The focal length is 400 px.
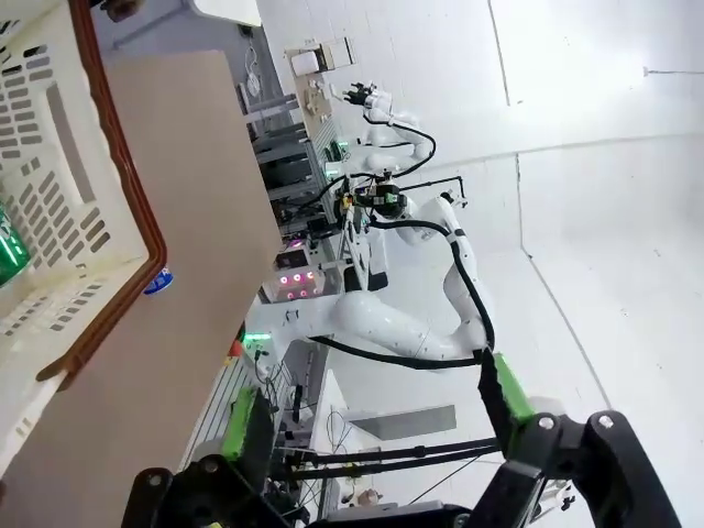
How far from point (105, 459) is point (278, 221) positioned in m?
2.658

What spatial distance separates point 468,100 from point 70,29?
4088 mm

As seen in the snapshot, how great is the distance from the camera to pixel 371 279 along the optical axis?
115.28 inches

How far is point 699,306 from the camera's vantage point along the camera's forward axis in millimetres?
2797

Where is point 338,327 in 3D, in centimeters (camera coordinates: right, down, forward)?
(-3.9, 14.8, 103.2)

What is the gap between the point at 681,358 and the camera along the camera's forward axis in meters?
2.491

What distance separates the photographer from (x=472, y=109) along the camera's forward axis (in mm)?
3762

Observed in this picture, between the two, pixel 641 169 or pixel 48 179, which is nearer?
pixel 48 179

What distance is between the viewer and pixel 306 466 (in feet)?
3.737

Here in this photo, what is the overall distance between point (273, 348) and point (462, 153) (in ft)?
11.704

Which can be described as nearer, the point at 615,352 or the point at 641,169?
the point at 615,352

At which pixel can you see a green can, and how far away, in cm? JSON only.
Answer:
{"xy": [9, 245], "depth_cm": 27.3}

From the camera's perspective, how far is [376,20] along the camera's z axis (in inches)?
133.53

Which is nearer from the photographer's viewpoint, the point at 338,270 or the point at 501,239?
the point at 338,270

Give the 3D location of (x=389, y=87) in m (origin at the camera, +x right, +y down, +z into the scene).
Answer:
(0.372, -1.863, 3.770)

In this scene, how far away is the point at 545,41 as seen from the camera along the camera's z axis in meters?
3.207

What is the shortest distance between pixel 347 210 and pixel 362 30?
2.047 m

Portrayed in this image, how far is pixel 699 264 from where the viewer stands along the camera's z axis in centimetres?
318.6
